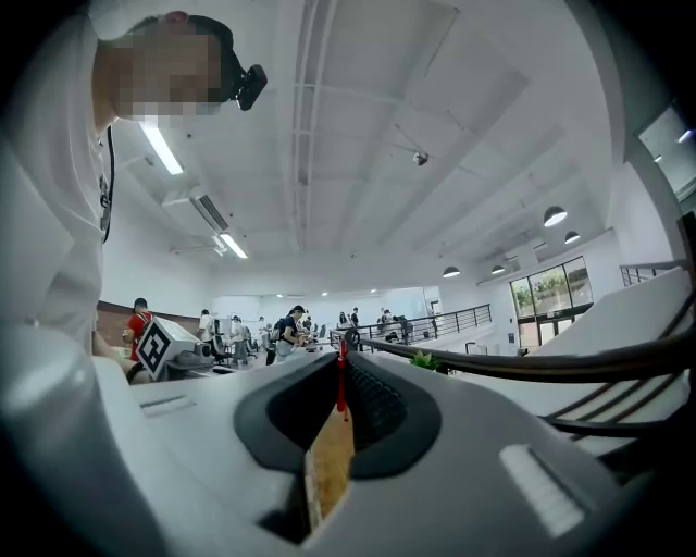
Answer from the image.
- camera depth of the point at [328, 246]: 5.5 metres
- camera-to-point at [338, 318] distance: 5.6 metres
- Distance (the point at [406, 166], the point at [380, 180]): 0.6 metres
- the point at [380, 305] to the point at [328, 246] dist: 2.8 metres
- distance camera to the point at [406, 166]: 2.7 metres
